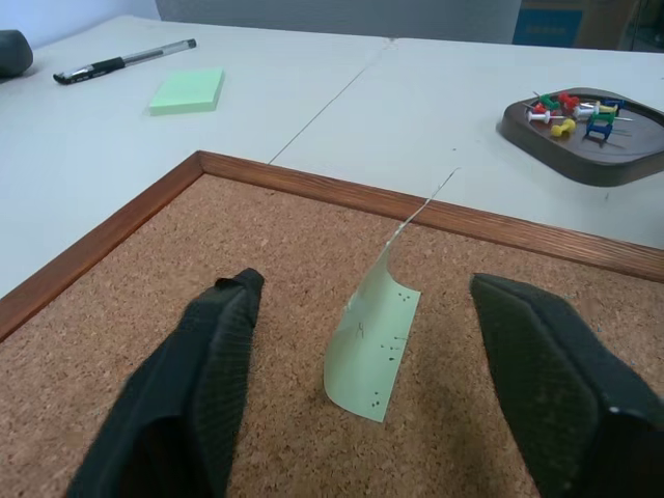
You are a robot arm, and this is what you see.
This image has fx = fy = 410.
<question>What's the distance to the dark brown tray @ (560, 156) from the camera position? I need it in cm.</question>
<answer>Approximately 22.9 centimeters</answer>
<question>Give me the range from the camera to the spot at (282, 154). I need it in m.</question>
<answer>Approximately 0.260 meters</answer>
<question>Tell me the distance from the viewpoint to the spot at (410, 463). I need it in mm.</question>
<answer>Approximately 109 millimeters</answer>
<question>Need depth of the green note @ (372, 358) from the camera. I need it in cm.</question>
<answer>Approximately 13.2 centimeters</answer>
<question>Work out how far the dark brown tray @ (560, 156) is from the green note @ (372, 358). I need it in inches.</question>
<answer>Approximately 6.9 inches</answer>
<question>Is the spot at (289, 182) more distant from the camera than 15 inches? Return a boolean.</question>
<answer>False</answer>
